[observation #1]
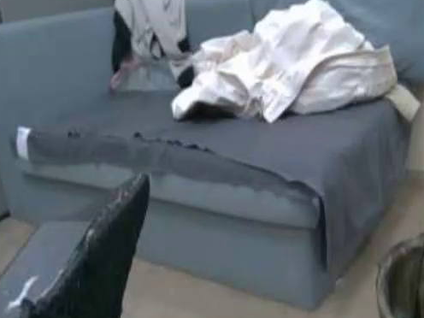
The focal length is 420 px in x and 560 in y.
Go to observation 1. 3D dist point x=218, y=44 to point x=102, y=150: 1.5 feet
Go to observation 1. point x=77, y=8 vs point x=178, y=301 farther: point x=77, y=8
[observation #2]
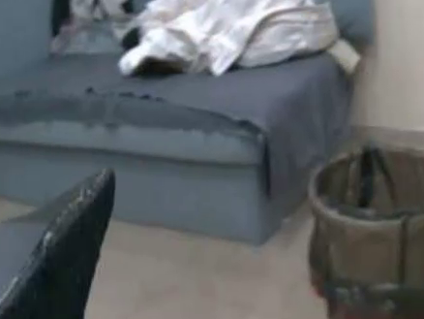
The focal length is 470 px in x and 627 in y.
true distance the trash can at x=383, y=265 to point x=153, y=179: 2.5 feet
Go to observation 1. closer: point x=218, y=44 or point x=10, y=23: point x=218, y=44
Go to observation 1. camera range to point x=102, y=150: 4.1 feet
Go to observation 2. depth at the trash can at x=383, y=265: 2.2 feet
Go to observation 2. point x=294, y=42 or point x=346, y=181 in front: point x=346, y=181
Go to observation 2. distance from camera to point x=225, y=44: 4.6 feet
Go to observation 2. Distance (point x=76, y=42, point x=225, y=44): 2.8 feet
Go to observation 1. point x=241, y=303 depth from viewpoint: 3.3 feet
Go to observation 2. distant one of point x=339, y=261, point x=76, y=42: point x=76, y=42
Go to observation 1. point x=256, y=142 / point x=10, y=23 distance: 3.6 feet
